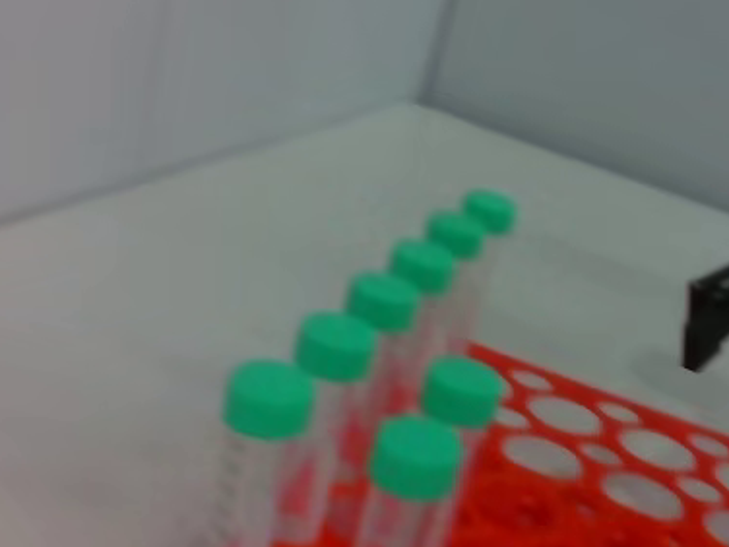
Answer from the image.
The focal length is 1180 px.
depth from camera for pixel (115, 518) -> 41.4 cm.
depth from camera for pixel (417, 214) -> 75.4 cm.
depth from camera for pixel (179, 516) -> 42.2 cm.
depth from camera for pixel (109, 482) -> 43.1 cm.
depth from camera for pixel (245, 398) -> 27.4 cm.
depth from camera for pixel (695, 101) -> 92.1 cm.
